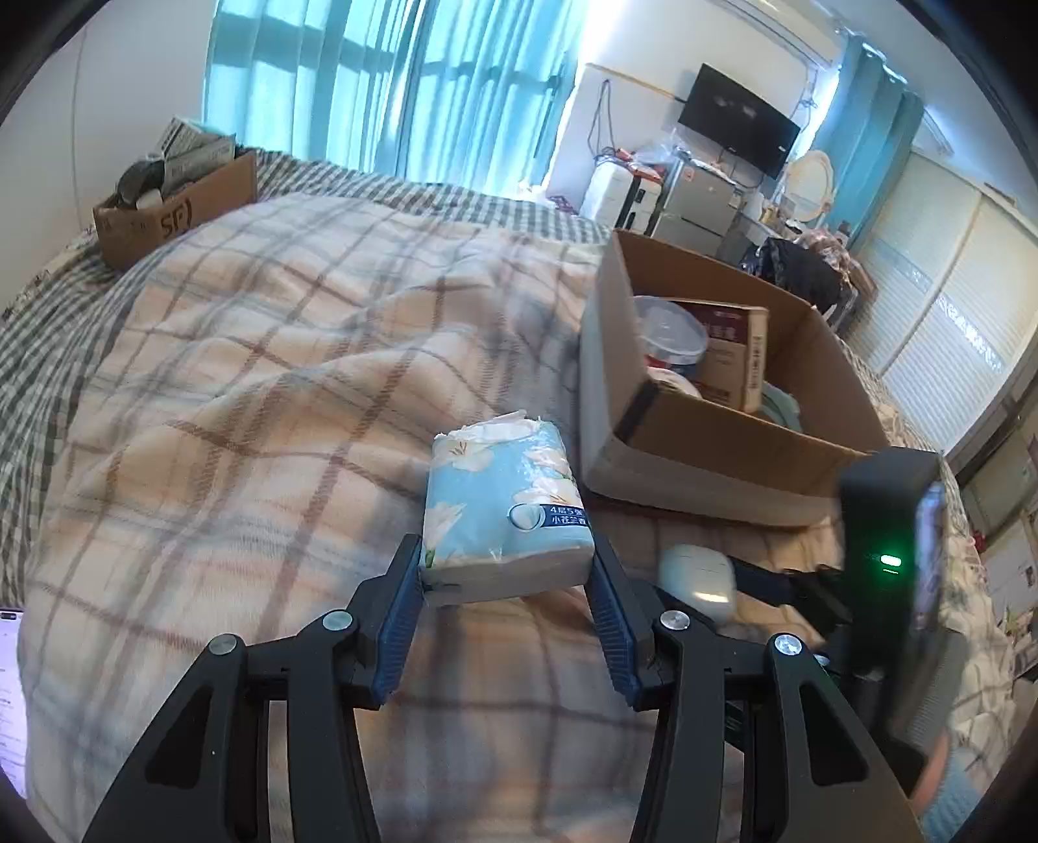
Operator: Measure the width of the light-blue tissue pack from the image.
[a] 4.8 centimeters [b] 2.2 centimeters [c] 10.3 centimeters [d] 1.0 centimeters
Robot: a
Operator: Distance of the cardboard box from the lens?
[a] 63.7 centimeters [b] 19.7 centimeters [c] 35.4 centimeters [d] 10.9 centimeters
Robot: b
Operator: What's the z-distance of the pale cloth from the camera?
[a] 27.9 centimeters [b] 57.6 centimeters
Robot: a
